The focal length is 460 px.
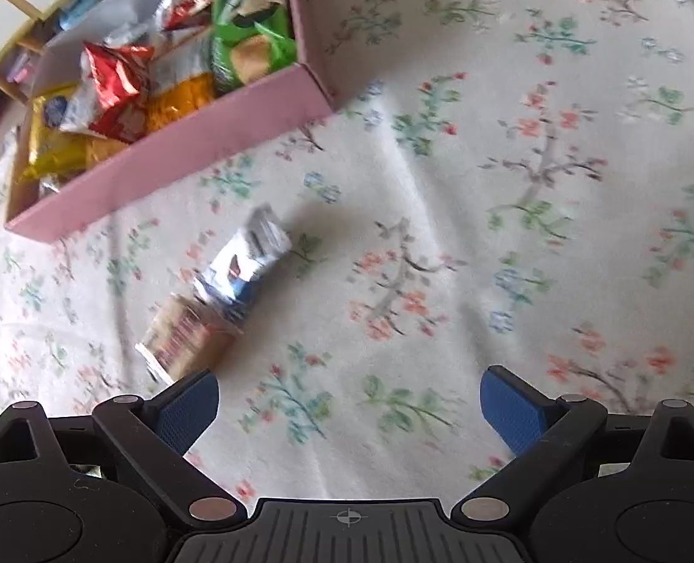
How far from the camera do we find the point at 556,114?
195mm

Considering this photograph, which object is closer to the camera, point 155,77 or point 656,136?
point 656,136

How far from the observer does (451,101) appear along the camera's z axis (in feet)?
0.711

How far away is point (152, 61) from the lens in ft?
0.851

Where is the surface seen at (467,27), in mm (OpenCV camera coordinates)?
(67, -140, 224)

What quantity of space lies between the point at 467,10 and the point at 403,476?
0.804ft

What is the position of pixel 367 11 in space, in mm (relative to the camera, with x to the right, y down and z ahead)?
(12, -165, 251)

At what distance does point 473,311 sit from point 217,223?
14.6cm

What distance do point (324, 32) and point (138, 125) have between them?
5.02 inches

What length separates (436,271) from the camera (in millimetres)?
201

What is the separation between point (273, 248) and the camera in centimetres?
21.5

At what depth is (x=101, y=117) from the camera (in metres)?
0.227

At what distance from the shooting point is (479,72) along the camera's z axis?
215 mm

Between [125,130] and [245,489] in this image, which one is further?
[125,130]

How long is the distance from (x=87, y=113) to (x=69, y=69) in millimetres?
152

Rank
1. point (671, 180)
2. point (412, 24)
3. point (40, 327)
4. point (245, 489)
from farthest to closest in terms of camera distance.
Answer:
point (40, 327), point (412, 24), point (245, 489), point (671, 180)

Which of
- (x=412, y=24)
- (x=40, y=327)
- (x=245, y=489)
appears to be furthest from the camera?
(x=40, y=327)

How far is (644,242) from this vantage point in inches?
6.62

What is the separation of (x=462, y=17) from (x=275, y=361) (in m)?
0.212

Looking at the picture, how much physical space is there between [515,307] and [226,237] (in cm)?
15.3

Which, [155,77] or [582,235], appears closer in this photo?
[582,235]

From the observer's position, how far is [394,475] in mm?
186

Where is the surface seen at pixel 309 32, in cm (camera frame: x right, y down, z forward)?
(-2.2, -14.0, 23.4)
